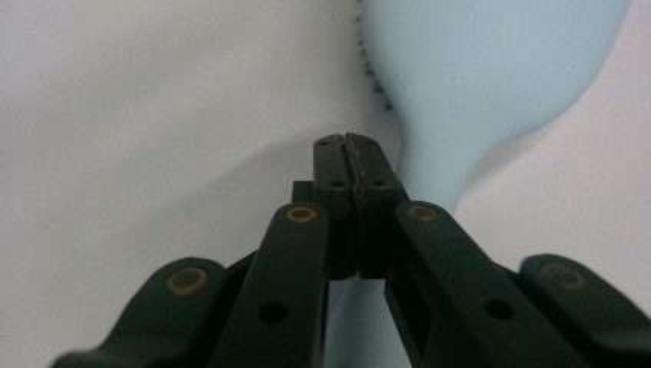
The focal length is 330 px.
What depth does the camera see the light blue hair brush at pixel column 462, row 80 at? Around 105 mm.
